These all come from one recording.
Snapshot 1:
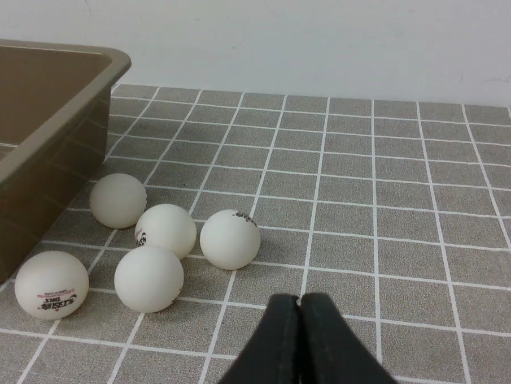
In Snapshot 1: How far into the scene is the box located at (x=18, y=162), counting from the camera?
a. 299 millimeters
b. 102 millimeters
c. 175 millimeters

a

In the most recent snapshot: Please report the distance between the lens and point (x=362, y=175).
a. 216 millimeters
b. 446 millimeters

b

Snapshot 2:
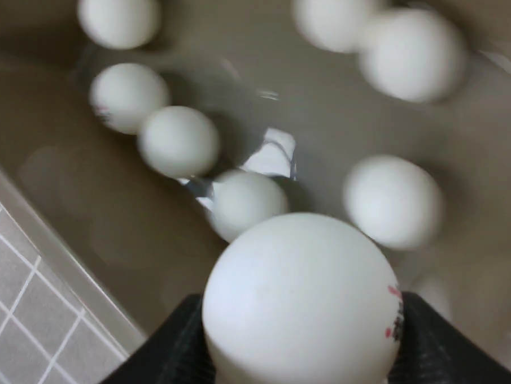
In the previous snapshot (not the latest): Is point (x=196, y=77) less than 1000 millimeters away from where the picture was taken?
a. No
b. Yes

b

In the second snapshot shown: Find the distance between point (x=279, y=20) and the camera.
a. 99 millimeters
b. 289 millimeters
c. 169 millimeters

b

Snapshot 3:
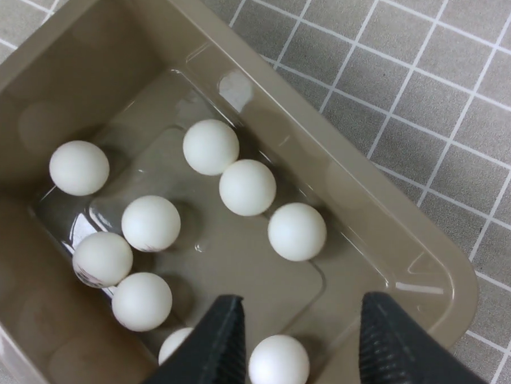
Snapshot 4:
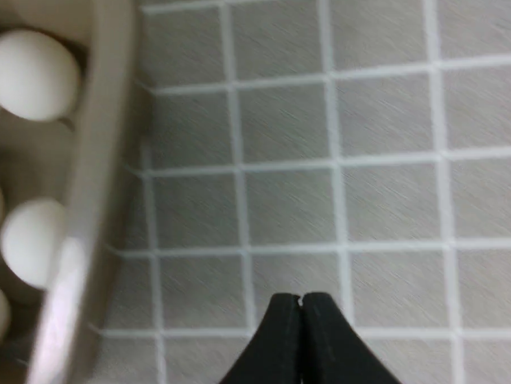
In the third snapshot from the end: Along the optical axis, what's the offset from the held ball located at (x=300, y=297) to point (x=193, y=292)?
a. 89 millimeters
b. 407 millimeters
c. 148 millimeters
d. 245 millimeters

c

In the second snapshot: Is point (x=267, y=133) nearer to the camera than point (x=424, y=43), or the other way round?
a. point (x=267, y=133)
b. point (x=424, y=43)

b

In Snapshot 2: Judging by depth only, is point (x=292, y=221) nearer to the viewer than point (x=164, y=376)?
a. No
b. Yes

a

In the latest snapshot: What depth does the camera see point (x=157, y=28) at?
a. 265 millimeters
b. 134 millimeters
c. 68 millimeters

a

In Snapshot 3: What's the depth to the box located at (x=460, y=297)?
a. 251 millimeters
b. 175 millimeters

a

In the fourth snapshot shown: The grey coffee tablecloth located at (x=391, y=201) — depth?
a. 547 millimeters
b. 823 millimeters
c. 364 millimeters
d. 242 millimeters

d

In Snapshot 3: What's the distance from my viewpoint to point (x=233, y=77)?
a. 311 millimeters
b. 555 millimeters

a

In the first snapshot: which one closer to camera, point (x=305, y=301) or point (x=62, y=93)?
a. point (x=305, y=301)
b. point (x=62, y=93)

a

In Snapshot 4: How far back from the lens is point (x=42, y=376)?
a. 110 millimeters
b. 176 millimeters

b

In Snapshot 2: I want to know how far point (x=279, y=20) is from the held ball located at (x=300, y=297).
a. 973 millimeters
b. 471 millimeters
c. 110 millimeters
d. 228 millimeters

d

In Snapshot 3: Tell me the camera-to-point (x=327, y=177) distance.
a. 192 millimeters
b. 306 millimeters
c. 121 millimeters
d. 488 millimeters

b

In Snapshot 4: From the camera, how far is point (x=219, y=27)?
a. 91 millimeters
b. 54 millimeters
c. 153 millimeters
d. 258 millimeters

d

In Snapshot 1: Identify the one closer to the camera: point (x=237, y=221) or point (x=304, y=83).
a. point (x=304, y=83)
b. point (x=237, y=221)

b

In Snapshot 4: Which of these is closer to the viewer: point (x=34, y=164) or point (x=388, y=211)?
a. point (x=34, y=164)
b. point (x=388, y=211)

b

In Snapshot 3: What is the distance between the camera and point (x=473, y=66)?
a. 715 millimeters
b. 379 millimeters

b

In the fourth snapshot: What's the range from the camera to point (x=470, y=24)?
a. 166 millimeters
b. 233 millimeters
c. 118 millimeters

b

